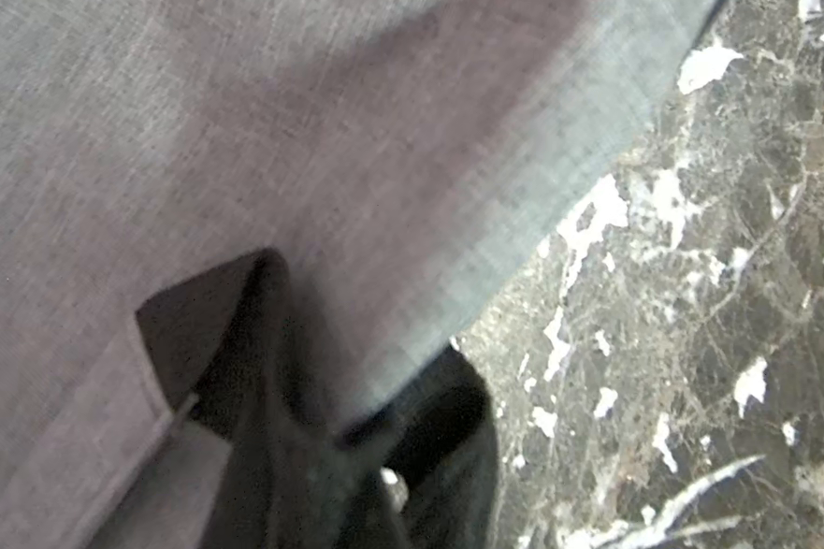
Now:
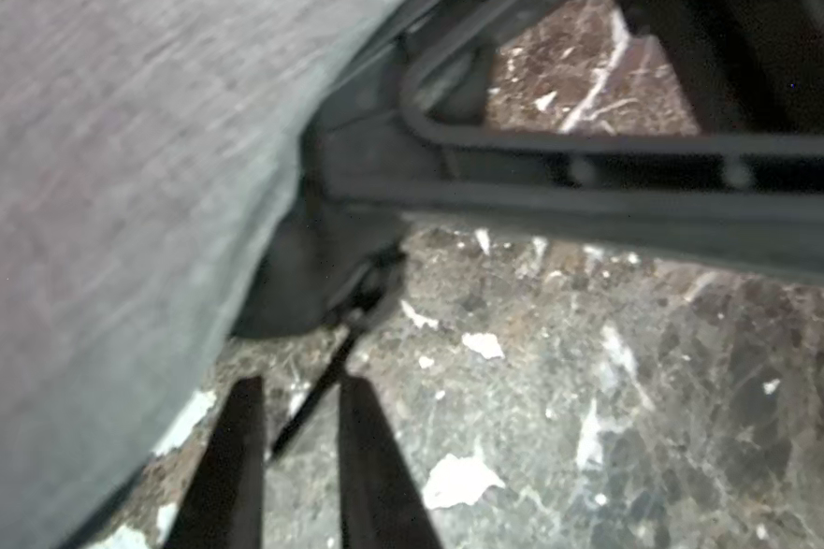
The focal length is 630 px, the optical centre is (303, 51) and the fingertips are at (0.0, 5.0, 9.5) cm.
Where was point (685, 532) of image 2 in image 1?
out of view
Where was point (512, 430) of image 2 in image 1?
[739, 14]
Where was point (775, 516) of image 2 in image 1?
out of view
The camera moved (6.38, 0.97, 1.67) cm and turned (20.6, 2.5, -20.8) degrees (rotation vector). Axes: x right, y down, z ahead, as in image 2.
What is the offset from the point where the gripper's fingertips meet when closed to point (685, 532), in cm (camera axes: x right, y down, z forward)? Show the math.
Same point in image 1: out of view, so can't triangulate
Depth by eye ≈ 20.2 cm
Right of the camera ≈ 12.3 cm
Down from the camera ≈ 14.5 cm
Offset = (right, down, depth) - fingertips = (12.3, 14.5, 20.2) - (0.0, 5.0, 9.5) = (12.3, 9.5, 10.7) cm
Would closing now pinch that exact spot? no
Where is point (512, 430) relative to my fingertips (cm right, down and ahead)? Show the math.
Same point in image 1: (739, 14)
Lens distortion: small
With the camera's turn undone = (739, 14) rotated by (-20.6, -2.5, 20.8) degrees = (679, 406)
Disparity in x = 679 - 512 = 167 px
Pixels from centre = 679 - 303 = 376 px
Depth = (focal length · move right - pixels from centre · move ahead) / disparity = (630 · 6.38 - 376 · 1.67) / 167 = (4019.4 - 627.92) / 167 = 3391.48 / 167 = 20.3 cm
Right of the camera ≈ 6.8 cm
Down from the camera ≈ 11.5 cm
Offset = (right, down, depth) - fingertips = (6.8, 11.5, 20.3) - (0.0, 5.0, 9.5) = (6.8, 6.5, 10.8) cm
Would closing now pinch that exact spot? no
